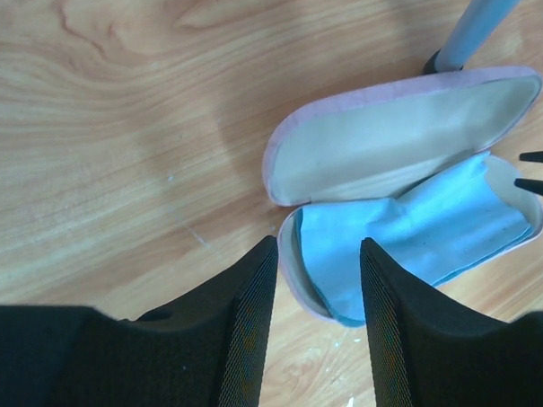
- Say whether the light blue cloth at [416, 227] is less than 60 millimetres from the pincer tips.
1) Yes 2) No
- 2
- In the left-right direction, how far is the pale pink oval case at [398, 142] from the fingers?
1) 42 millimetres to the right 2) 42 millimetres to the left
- 1
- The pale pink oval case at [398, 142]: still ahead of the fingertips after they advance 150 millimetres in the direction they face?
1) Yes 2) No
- 2
